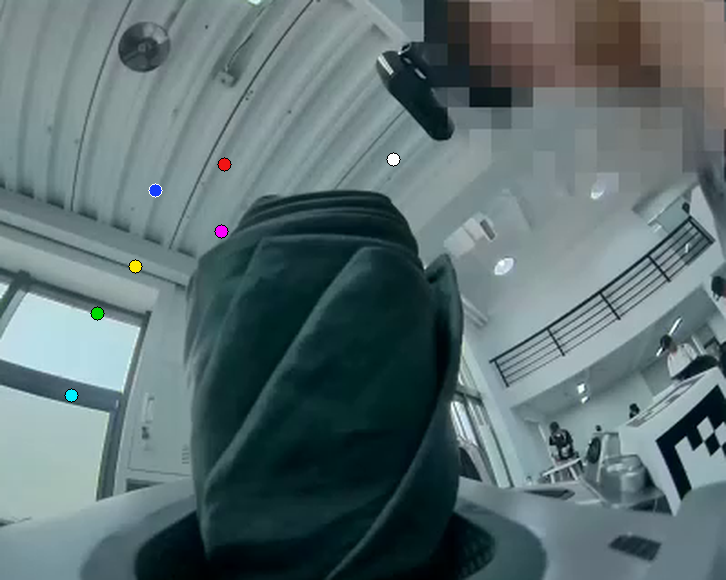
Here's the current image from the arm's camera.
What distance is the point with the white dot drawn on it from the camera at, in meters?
1.69 metres.

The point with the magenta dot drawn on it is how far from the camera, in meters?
1.70 metres.

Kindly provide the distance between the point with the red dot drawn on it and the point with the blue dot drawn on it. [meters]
0.46 metres.

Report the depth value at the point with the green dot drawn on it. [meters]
1.33 metres.

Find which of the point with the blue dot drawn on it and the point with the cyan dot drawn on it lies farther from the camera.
The point with the blue dot drawn on it.

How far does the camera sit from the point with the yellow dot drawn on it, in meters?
1.42 metres.

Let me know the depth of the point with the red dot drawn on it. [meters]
1.42 metres.

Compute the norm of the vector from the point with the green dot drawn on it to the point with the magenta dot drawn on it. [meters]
1.04 metres.

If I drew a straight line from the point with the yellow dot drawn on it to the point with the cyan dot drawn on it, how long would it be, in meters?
0.89 metres.

